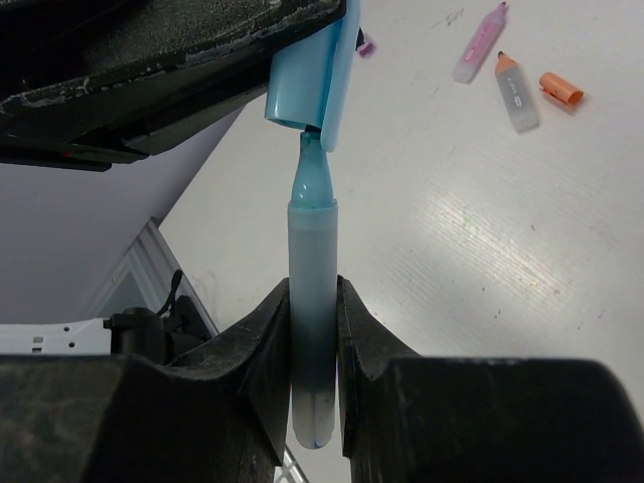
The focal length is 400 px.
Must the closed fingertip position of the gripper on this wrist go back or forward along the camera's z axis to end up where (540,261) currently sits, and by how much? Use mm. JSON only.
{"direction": "forward", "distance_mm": 219}

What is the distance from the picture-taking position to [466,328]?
15.27 inches

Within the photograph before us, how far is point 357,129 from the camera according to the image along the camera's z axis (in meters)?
0.531

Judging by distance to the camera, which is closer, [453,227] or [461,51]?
[453,227]

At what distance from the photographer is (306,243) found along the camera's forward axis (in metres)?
0.111

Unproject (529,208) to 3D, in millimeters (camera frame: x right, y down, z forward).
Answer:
(197, -30, 387)

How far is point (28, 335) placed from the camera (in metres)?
0.385

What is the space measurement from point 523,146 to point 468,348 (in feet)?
0.703

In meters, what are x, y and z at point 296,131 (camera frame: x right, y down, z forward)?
(-0.050, -0.162, 0.594)

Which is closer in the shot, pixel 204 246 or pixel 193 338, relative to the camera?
pixel 193 338

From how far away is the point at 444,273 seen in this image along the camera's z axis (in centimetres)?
41.4

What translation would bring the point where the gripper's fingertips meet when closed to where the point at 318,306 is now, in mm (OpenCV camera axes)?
(2, 1, -34)

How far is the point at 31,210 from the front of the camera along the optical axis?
602 millimetres

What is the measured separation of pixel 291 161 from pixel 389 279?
0.244 metres

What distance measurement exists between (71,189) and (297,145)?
0.368 metres

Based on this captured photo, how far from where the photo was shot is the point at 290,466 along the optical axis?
84 mm

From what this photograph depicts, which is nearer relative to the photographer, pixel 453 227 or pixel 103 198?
pixel 453 227

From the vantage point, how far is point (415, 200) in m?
0.456

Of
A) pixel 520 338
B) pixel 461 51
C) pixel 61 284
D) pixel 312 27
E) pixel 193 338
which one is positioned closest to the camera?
pixel 312 27

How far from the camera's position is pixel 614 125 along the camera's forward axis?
14.43 inches

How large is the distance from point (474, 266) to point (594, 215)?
114 mm

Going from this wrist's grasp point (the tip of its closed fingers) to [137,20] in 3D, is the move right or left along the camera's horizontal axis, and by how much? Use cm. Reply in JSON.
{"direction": "left", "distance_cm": 4.2}

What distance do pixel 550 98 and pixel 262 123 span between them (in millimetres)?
416

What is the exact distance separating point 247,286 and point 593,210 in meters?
0.422

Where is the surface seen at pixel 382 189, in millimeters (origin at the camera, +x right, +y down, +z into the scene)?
(65, -61, 484)

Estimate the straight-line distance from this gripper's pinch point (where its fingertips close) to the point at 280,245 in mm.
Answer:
404

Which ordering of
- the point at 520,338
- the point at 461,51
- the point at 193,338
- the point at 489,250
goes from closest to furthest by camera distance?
the point at 520,338 → the point at 489,250 → the point at 461,51 → the point at 193,338
